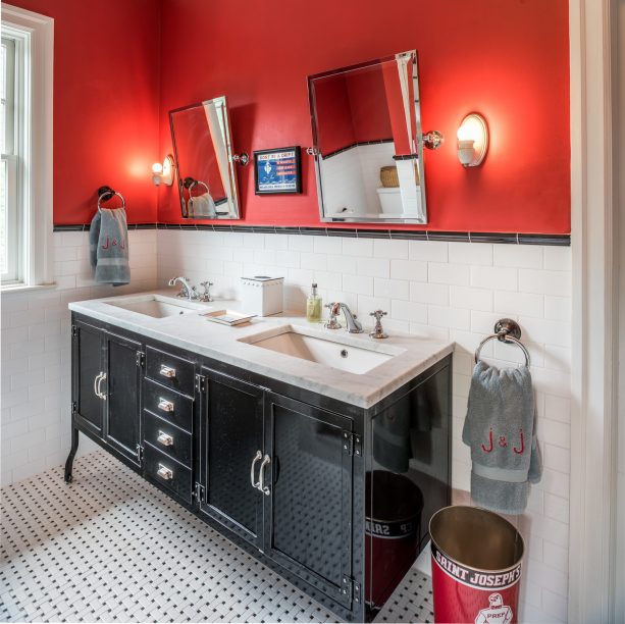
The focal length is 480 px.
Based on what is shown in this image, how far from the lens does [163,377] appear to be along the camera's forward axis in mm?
2244

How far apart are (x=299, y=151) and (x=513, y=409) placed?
1648 mm

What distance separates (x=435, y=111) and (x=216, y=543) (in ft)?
7.36

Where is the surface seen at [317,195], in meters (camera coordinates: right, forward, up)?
(0.03, 2.51, 0.61)

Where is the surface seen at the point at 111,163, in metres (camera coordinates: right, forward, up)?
(-1.31, 3.14, 0.97)

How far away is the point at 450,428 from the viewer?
209cm

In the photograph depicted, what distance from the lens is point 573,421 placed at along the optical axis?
176 cm

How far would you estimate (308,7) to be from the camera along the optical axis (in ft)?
7.98

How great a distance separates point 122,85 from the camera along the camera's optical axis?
3158 millimetres

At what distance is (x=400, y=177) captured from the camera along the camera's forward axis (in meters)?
2.12

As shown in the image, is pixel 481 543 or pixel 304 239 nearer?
pixel 481 543

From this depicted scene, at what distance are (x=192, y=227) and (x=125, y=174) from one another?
1.87 feet

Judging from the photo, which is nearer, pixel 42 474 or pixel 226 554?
pixel 226 554

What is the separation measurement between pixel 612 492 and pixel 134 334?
2.14 meters

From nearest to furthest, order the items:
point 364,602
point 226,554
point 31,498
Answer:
1. point 364,602
2. point 226,554
3. point 31,498

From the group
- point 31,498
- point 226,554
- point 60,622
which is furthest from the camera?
point 31,498

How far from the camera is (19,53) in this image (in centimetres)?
272

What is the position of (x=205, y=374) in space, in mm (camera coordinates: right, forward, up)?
(-454, 2037, -266)

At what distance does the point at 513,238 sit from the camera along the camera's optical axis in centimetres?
187

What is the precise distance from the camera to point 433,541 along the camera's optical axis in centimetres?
176

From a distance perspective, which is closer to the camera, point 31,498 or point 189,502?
point 189,502

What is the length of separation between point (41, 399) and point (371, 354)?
7.05 feet

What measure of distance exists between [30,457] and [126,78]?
250 centimetres
